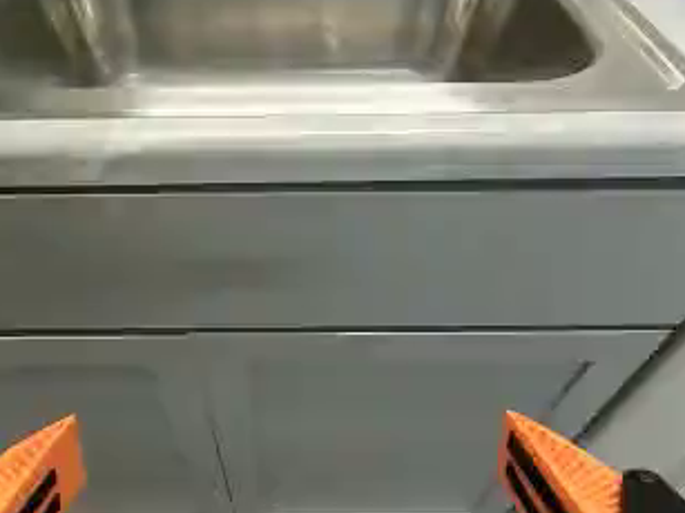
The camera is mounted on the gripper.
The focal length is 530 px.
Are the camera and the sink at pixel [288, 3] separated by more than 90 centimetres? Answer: No.
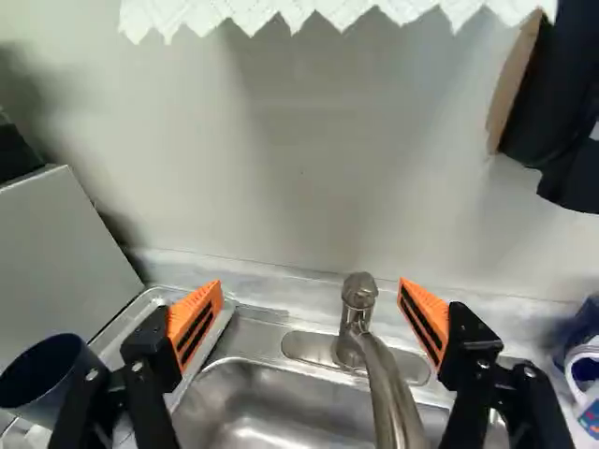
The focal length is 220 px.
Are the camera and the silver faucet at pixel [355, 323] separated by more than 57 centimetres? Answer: No.
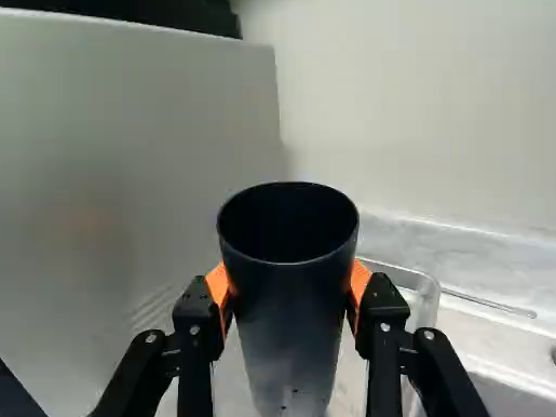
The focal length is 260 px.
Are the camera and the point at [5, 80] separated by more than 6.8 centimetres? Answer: Yes.
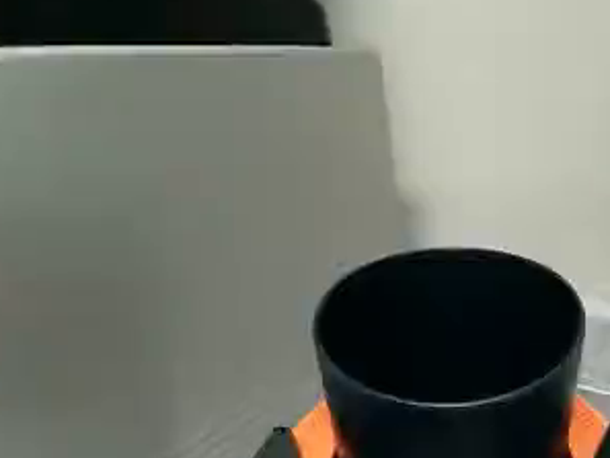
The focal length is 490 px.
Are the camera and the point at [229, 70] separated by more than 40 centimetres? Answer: No.
